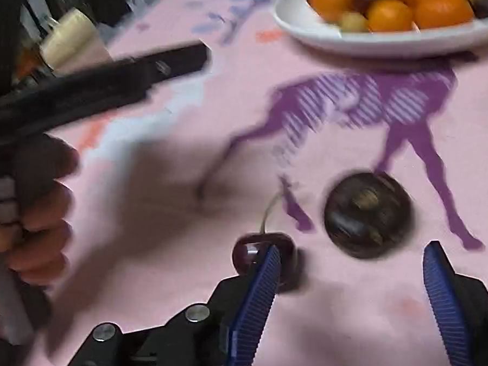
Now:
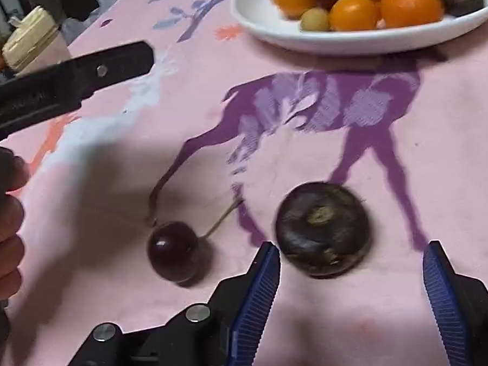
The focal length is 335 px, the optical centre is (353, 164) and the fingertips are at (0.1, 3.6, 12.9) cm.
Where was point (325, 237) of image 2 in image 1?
[371, 219]
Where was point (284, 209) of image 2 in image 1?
[331, 197]
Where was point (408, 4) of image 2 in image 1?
[441, 8]
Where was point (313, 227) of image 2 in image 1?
[359, 211]
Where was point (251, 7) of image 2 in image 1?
[291, 12]
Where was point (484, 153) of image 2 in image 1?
out of view
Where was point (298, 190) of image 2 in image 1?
[344, 180]
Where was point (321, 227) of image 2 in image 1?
[367, 211]
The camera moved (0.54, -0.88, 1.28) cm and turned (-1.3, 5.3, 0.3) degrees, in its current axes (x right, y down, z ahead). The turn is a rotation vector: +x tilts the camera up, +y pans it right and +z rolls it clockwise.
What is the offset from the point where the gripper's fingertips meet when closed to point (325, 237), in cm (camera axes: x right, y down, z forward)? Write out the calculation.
Same point in image 1: (371, 219)
Lens distortion: small
Corrected for the turn = (371, 219) rotated by (1.3, -5.3, -0.3) degrees = (340, 211)
Parallax in y = 211 - 237 = -26 px
Pixels from centre = 211 - 164 = 47 px
Depth = (focal length × move down - pixels from centre × move ahead) / parallax = (335 × (-0.88) - 47 × 1.28) / (-26) = (-294.8 - 60.16) / (-26) = -354.96 / (-26) = 13.7 cm
Right of the camera = (x - centre x) × depth / focal length = (325 - 353) × 13.7 / 335 = -1.1 cm
Down from the camera = (y - centre y) × depth / focal length = (237 - 164) × 13.7 / 335 = 3.0 cm
Offset = (right, down, depth) - fingertips = (-1.1, 3.0, 13.7) - (0.1, 3.6, 12.9) = (-1.2, -0.6, 0.8) cm
Between the fingers? maybe
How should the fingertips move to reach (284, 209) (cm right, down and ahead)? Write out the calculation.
Same point in image 1: (331, 197)
Lens distortion: too large to triangulate
Depth ≈ 14.2 cm
Right of the camera = (x - centre x) × depth / focal length = (284 - 353) × 14.2 / 335 = -2.9 cm
Down from the camera = (y - centre y) × depth / focal length = (209 - 164) × 14.2 / 335 = 1.9 cm
Offset = (right, down, depth) - fingertips = (-2.9, 1.9, 14.2) - (0.1, 3.6, 12.9) = (-3.0, -1.7, 1.3) cm
Between the fingers? no
